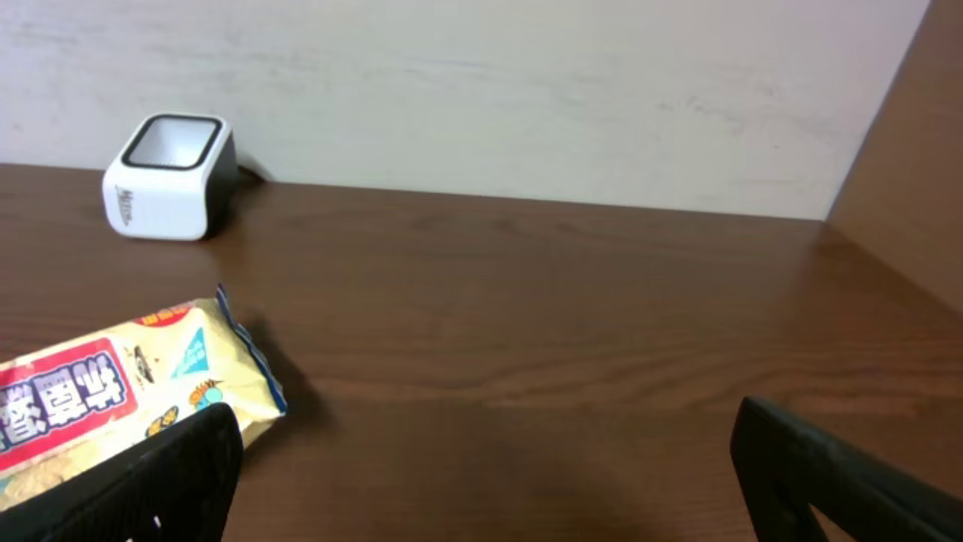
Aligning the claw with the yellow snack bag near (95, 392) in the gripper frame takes 0.18m to the left and 0.08m down.
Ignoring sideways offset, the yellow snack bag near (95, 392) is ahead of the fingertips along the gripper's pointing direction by 0.11m.
